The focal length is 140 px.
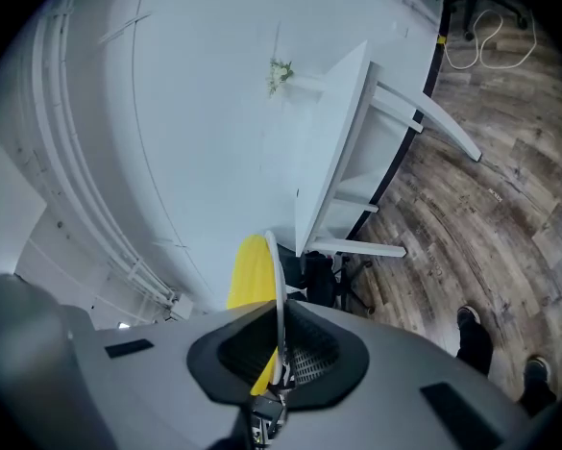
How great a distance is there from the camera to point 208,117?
852 mm

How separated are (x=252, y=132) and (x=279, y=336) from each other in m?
1.137

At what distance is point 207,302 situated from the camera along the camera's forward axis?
4.099 metres

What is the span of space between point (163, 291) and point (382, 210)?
150.85 inches

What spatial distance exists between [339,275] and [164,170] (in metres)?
2.078

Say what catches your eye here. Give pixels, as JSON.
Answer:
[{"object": "corn", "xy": [250, 274]}]

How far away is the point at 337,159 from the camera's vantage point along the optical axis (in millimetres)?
434

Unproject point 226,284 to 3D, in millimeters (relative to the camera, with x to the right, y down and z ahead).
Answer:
(-1150, 1232, 2816)

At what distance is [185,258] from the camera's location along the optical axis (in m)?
2.211

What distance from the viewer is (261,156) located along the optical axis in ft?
3.448

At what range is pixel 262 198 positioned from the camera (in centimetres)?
132.1

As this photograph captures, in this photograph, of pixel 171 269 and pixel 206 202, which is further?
pixel 171 269

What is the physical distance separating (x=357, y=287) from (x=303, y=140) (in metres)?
1.464

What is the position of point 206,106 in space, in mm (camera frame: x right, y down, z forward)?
(-522, -830, 795)

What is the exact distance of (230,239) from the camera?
177.1cm

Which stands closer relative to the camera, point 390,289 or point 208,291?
point 390,289

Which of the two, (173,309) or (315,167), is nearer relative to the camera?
(315,167)

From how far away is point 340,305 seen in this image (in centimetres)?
140.1
